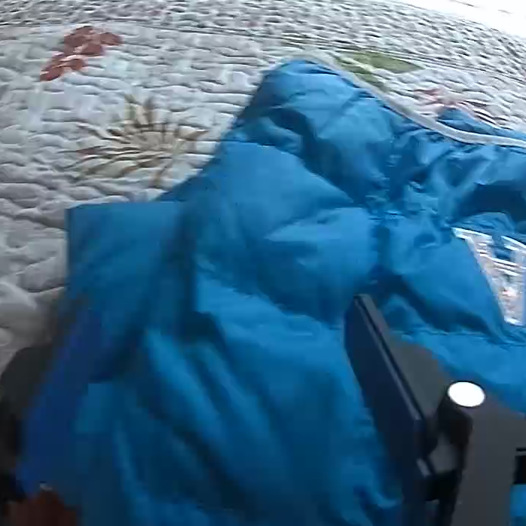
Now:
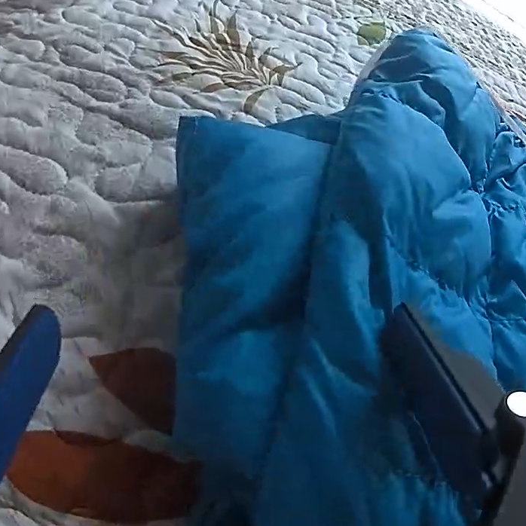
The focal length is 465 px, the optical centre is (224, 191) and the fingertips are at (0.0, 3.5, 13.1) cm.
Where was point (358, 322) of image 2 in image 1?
[159, 363]
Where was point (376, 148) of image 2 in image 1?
[206, 193]
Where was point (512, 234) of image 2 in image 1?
[398, 242]
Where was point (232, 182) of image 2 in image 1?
[89, 259]
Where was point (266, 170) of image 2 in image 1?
[119, 241]
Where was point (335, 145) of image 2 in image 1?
[185, 201]
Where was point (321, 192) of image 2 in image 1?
[164, 247]
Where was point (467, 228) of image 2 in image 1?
[309, 253]
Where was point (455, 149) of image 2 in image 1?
[314, 170]
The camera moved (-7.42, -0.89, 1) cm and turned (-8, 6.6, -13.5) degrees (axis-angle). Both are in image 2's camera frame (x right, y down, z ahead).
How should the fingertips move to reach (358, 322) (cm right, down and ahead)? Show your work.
Match in image 1: (159, 363)
Lens distortion: large, but it mostly cancels out here
Without the rotation = (159, 363) rotated by (8, -6.6, 13.5) degrees = (76, 271)
Parallax in x = 76 - 358 = -282 px
Pixels from centre = 76 - 224 = -148 px
Depth = (focal length * move right - pixels from centre * move ahead) / parallax = (465 * (-7.42) - (-148) * 1) / (-282) = (-3450.3 - (-148)) / (-282) = -3302.3 / (-282) = 11.7 cm
Right of the camera: about 3.6 cm
Down from the camera: about 3.5 cm
Offset = (right, down, depth) - fingertips = (3.6, 3.5, 11.7) - (0.0, 3.5, 13.1) = (3.6, 0.0, -1.4) cm
Between the fingers? maybe
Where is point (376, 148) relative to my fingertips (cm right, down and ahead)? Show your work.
Match in image 1: (206, 193)
Lens distortion: small
Without the rotation = (206, 193) rotated by (8, -6.6, 13.5) degrees = (160, 117)
Parallax in x = 160 - 376 = -216 px
Pixels from centre = 160 - 224 = -64 px
Depth = (focal length * move right - pixels from centre * move ahead) / parallax = (465 * (-7.42) - (-64) * 1) / (-216) = (-3450.3 - (-64)) / (-216) = -3386.3 / (-216) = 15.7 cm
Right of the camera: about 5.4 cm
Down from the camera: about -1.5 cm
Offset = (right, down, depth) - fingertips = (5.4, -1.5, 15.7) - (0.0, 3.5, 13.1) = (5.4, -5.0, 2.6) cm
Between the fingers? no
